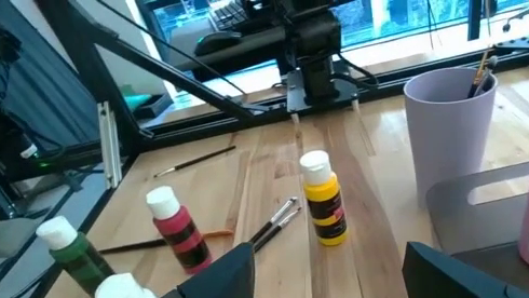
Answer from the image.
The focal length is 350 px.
(1) Which direction, left or right from the camera's perspective, does the pale purple cup travel if someone pushes it directly away from the yellow-labelled bottle at pixel (322, 188)?
A) left B) right
Solution: B) right
(2) To slide the yellow-labelled bottle at pixel (322, 188) toward the pale purple cup, which way do I push it, left or right, from the camera's view?
A) left B) right
Solution: B) right
(3) Sweeping your gaze up the frame from its lower edge, which would you notice first, the green bottle at pixel (75, 254) or the pale purple cup?
A) the green bottle B) the pale purple cup
Solution: A) the green bottle
(4) To group a napkin with the green bottle at pixel (75, 254), which side of the photo, left or right, should it be placed on?
A) left B) right
Solution: A) left
